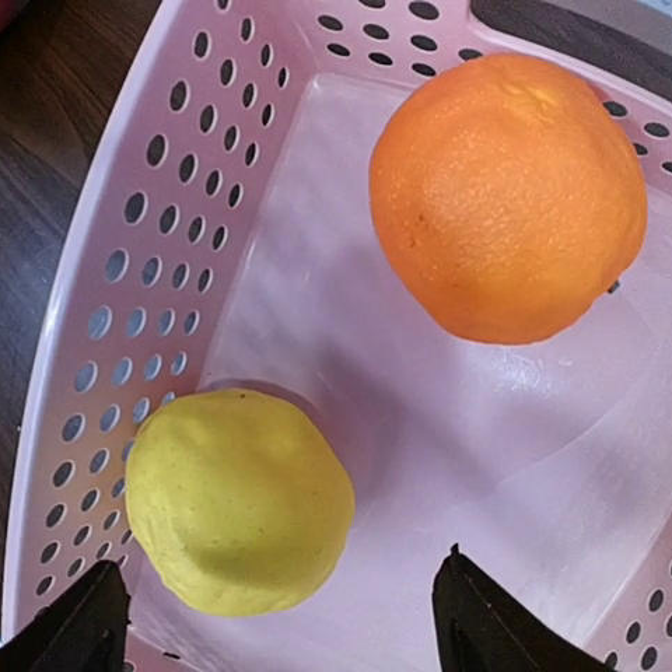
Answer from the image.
Q: A vertical line sweeps across the photo from right to left. Which does it reach last, the lemon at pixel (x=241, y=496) or the orange-green fruit at pixel (x=508, y=195)? Format: JSON
A: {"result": "the lemon"}
Q: With image rows numbered from the top starting at zero, is the row number of the orange-green fruit at pixel (x=508, y=195) larger than that of the lemon? Format: JSON
A: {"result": "no"}
Q: Does dragging the orange-green fruit at pixel (x=508, y=195) leftward take it away from the middle of the image? Format: JSON
A: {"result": "no"}
Q: Moving the pink basket at pixel (x=221, y=259) the greatest distance sideways to touch a side border, which border, right or left, would it touch? Format: JSON
A: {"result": "right"}
